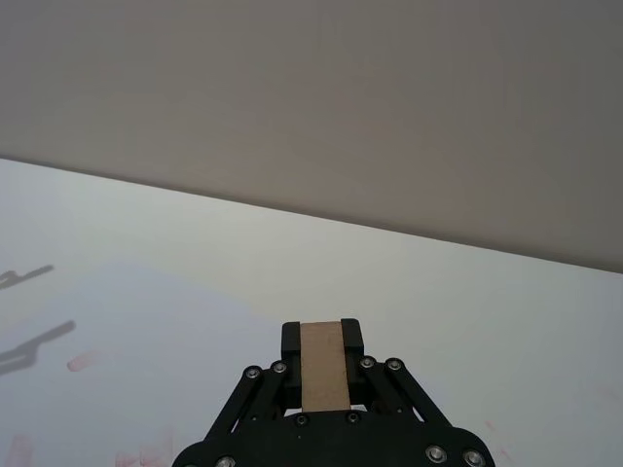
Along the viewing direction, how far away is the point at [494, 199]?
(1) 349 millimetres (2) 178 millimetres (3) 686 millimetres
(1) 349 millimetres
Which is the far one, the point at [231, 449] or the point at [582, 18]?
(1) the point at [582, 18] (2) the point at [231, 449]
(1) the point at [582, 18]
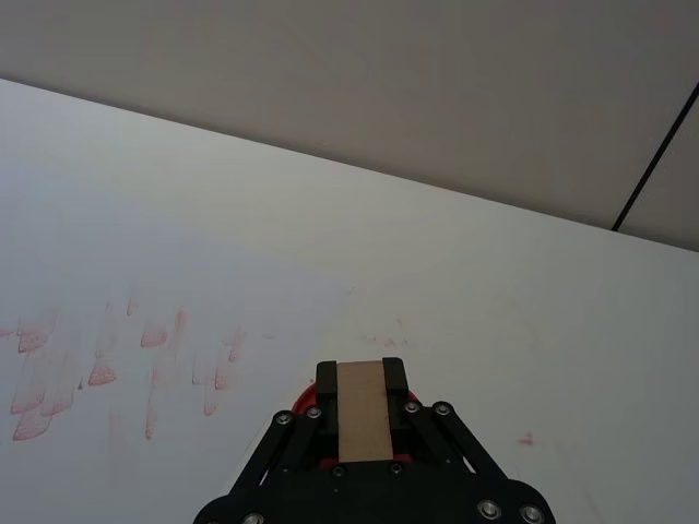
Along the viewing direction, how far away is the paper at [131, 273]?
(1) 141 millimetres (2) 260 millimetres (3) 482 millimetres
(2) 260 millimetres
Which is the far one, the point at [150, 103] or the point at [546, 94]?
(1) the point at [150, 103] (2) the point at [546, 94]
(1) the point at [150, 103]
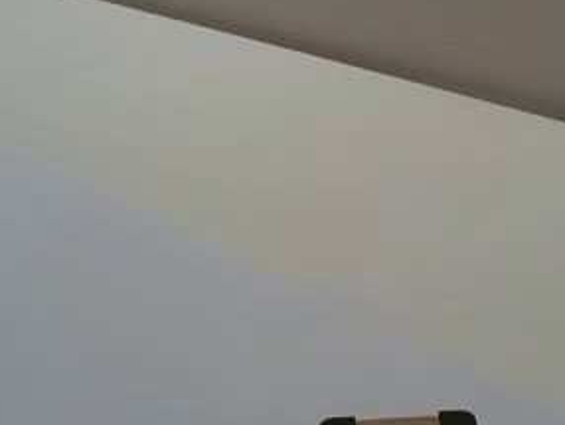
Along the viewing direction, how far away is the paper at [143, 360]?
(1) 237 millimetres (2) 60 millimetres (3) 474 millimetres (4) 119 millimetres
(1) 237 millimetres
Which is the far one, the point at [105, 125] or the point at [240, 4]?
(1) the point at [105, 125] (2) the point at [240, 4]
(2) the point at [240, 4]
